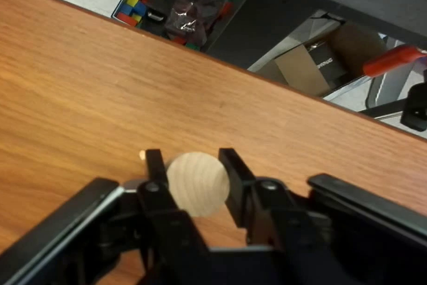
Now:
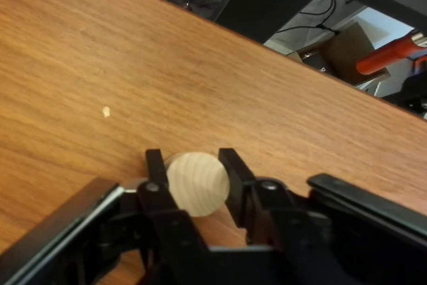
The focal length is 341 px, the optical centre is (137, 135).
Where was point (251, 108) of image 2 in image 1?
[271, 143]
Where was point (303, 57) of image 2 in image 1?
[309, 48]
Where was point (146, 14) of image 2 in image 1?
[171, 64]
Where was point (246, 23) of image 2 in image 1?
[254, 32]
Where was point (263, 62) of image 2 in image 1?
[279, 100]
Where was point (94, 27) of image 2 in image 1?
[126, 79]
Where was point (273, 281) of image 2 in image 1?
on the gripper
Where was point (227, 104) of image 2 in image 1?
[248, 140]
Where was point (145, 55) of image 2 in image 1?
[173, 101]
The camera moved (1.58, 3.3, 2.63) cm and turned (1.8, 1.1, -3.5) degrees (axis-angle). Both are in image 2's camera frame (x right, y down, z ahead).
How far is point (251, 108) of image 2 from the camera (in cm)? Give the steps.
Match in image 1: (271, 143)
Lens distortion: small
Corrected for the turn = (271, 143) rotated by (-1.8, -1.1, 3.5) degrees = (263, 162)
Disparity in y = 162 - 108 = 54 px
Pixels from centre = 162 - 135 = 27 px
Depth = (focal length * move down - pixels from centre * move ahead) / disparity = (341 * 3.3 - 27 * 2.63) / 54 = (1125.3 - 71.01) / 54 = 1054.29 / 54 = 19.5 cm
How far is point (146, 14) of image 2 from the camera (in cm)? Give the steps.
Match in image 1: (171, 64)
Lens distortion: small
Corrected for the turn = (171, 64) rotated by (-1.8, -1.1, 3.5) degrees = (168, 77)
Disparity in y = 77 - 14 = 63 px
Pixels from centre = 77 - 135 = -58 px
Depth = (focal length * move down - pixels from centre * move ahead) / disparity = (341 * 3.3 - (-58) * 2.63) / 63 = (1125.3 - (-152.54)) / 63 = 1277.84 / 63 = 20.3 cm
